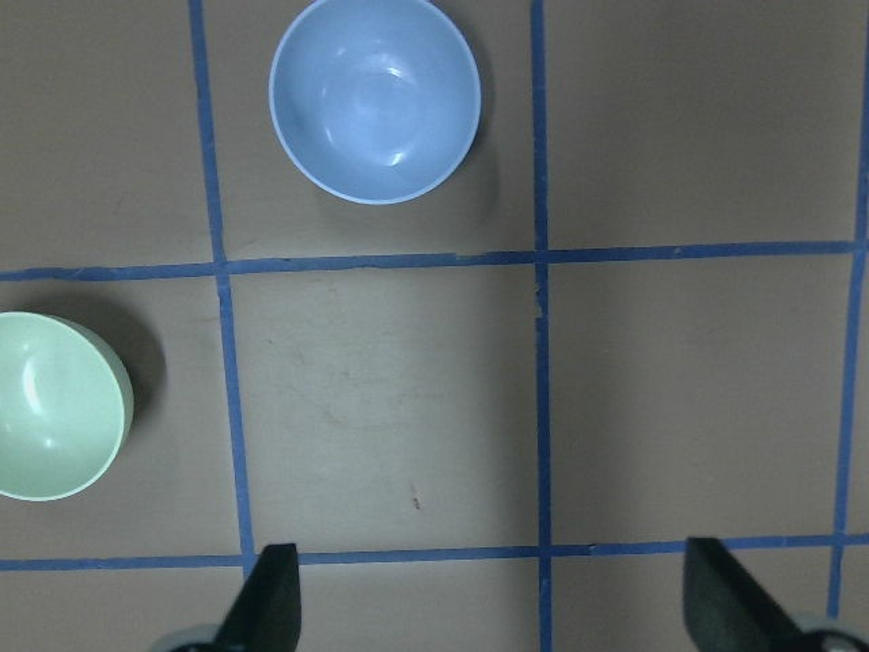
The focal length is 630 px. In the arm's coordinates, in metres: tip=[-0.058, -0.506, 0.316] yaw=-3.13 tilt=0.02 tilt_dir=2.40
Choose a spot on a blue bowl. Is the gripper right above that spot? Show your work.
Blue bowl: at (376, 99)
Spot straight below the gripper: (451, 349)
Offset right in the picture ~ -0.049 m
Offset up in the picture ~ 0.184 m
Picture right, in the arm's axes = (cos(yaw), sin(yaw)) = (cos(-3.13), sin(-3.13)) = (-1.000, -0.012)
Picture up, in the arm's axes = (-sin(yaw), cos(yaw)) = (0.012, -1.000)
Move = offset right * picture right + offset up * picture up = -0.049 * (-1.000, -0.012) + 0.184 * (0.012, -1.000) = (0.051, -0.183) m
Goal = tip + move = (-0.058, -0.506) + (0.051, -0.183) = (-0.007, -0.689) m
Distance to move = sqrt(0.051**2 + (-0.183)**2) = 0.190 m
Lined up (within 0.02 m)? 0.190 >= 0.02, so no
